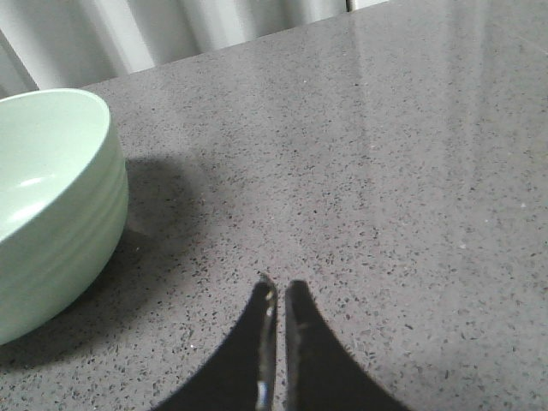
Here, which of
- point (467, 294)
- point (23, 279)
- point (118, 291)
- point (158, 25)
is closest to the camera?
point (23, 279)

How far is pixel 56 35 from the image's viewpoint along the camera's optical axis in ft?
1.752

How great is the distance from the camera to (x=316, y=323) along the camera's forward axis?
9.0cm

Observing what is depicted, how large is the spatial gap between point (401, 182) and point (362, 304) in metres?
0.101

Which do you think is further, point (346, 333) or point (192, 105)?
point (192, 105)

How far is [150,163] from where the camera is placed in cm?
38.4

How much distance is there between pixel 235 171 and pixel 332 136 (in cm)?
8.7

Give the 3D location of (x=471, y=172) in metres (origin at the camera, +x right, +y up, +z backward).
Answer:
(0.130, 0.016, -0.283)

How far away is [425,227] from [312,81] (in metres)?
0.231

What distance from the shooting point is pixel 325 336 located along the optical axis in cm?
8.5

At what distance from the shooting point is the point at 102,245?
237mm

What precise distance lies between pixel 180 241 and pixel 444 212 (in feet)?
0.582

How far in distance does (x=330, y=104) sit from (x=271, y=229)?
0.163 m

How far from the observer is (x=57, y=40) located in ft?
1.764

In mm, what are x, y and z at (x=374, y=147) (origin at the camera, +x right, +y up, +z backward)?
(76, 38, -327)

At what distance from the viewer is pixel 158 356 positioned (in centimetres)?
23.0

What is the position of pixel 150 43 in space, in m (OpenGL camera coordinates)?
(-0.164, 0.198, -0.545)

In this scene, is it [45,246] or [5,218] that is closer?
[45,246]

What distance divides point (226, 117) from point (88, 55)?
0.268 meters

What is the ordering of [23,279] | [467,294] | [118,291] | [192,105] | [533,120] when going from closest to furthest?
[23,279], [467,294], [118,291], [533,120], [192,105]

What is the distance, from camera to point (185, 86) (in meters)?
0.499

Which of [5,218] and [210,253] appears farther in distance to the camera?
[5,218]

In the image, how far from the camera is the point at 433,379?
0.190 metres
